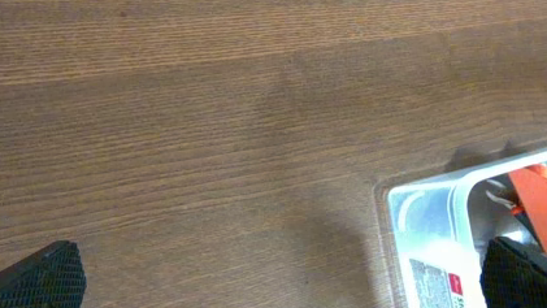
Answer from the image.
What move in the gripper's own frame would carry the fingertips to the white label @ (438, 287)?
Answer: right 4.0 inches, down 6.1 inches, forward 5.1 inches
